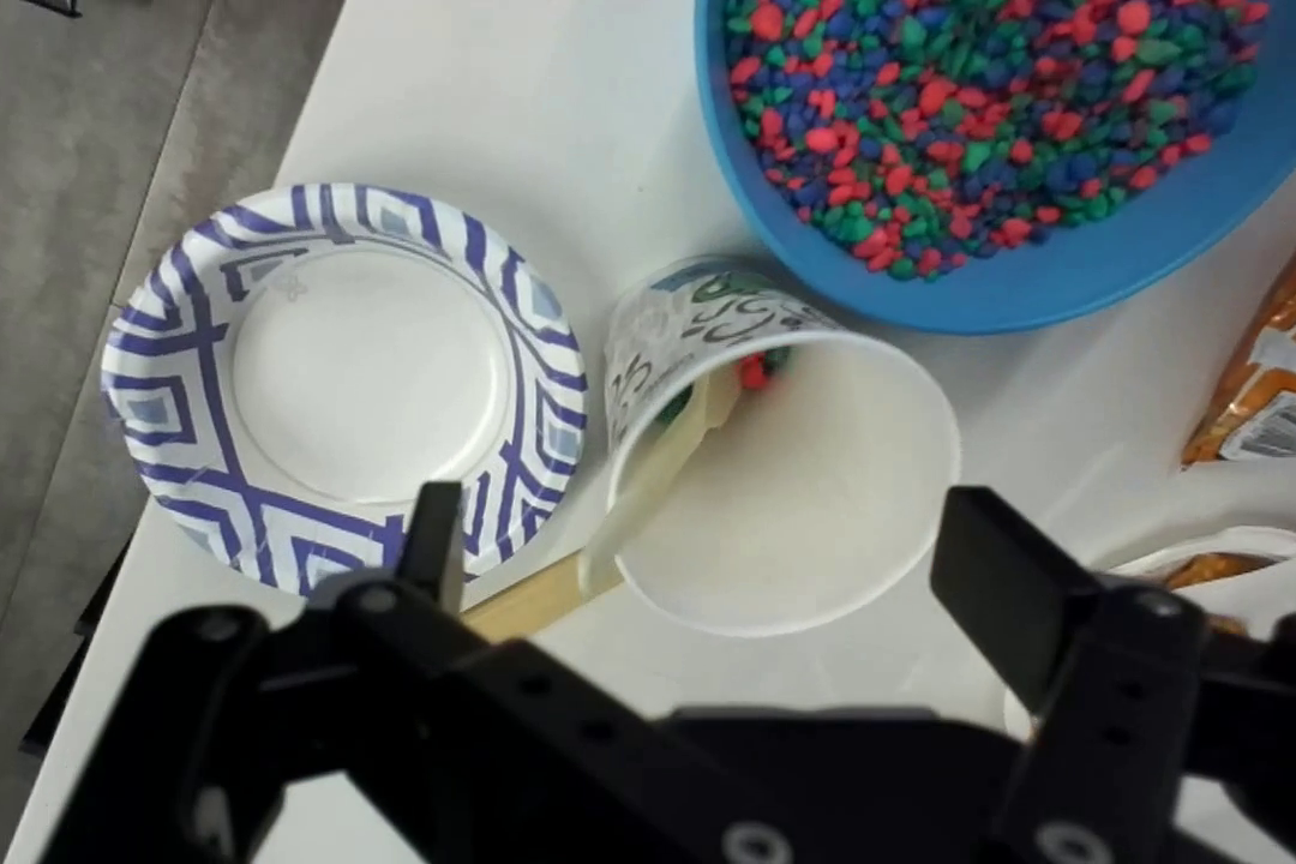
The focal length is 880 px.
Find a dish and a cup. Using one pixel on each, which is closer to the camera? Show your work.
Dish: pixel (372, 372), depth ≈ 31.6 cm
Cup: pixel (815, 505), depth ≈ 26.9 cm
Comparison: 26.9 < 31.6
Answer: cup
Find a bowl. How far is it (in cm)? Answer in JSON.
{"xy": [973, 305], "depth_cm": 25.9}
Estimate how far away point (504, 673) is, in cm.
9.3
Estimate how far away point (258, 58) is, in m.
1.050
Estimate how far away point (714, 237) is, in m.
0.310
